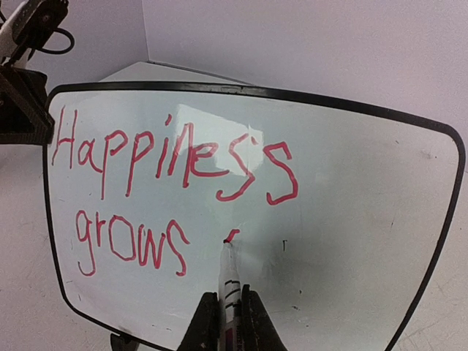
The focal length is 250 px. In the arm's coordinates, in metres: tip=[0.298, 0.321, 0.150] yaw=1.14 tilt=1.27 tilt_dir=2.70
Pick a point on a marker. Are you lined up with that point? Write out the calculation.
Marker: pixel (231, 341)
Spot straight below the gripper: (231, 348)
Error right in the picture ≈ -0.002 m
Error up in the picture ≈ -0.021 m (measured parallel to the ground, though from here the point appears above the landing spot)
Picture right, in the arm's axes = (cos(yaw), sin(yaw)) = (cos(1.14), sin(1.14)) = (0.418, 0.909)
Picture up, in the arm's axes = (-sin(yaw), cos(yaw)) = (-0.909, 0.418)
Move = error right · picture right + error up · picture up = -0.002 · (0.418, 0.909) + (-0.021) · (-0.909, 0.418) = (0.018, -0.011) m
Target = tip + move = (0.298, 0.321) + (0.018, -0.011) = (0.316, 0.310) m
Length of the move = √(0.018² + (-0.011)²) = 0.021 m
Lined up (within 0.02 m)? 0.021 ≥ 0.02, so no
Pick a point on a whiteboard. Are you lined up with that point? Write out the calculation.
Whiteboard: pixel (337, 193)
Spot straight below the gripper: (231, 348)
Error right in the picture ≈ 0.057 m
Error up in the picture ≈ 0.053 m
Picture right, in the arm's axes = (cos(yaw), sin(yaw)) = (cos(1.14), sin(1.14)) = (0.418, 0.909)
Picture up, in the arm's axes = (-sin(yaw), cos(yaw)) = (-0.909, 0.418)
Move = error right · picture right + error up · picture up = 0.057 · (0.418, 0.909) + 0.053 · (-0.909, 0.418) = (-0.024, 0.074) m
Target = tip + move = (0.298, 0.321) + (-0.024, 0.074) = (0.274, 0.395) m
Length of the move = √((-0.024)² + 0.074²) = 0.078 m
Lined up (within 0.02 m)? 0.078 ≥ 0.02, so no
